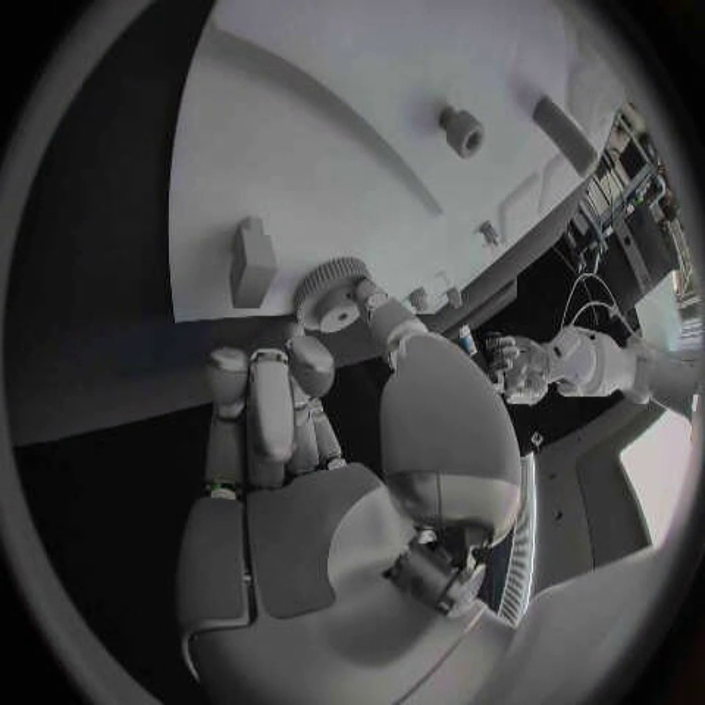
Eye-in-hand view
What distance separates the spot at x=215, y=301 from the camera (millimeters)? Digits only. 95
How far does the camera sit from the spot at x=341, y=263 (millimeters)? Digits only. 120
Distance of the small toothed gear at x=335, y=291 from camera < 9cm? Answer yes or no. no
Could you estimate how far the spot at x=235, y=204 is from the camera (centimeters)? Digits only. 6.0
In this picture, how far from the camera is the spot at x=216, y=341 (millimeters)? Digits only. 135
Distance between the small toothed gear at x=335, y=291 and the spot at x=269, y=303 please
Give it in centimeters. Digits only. 4.4
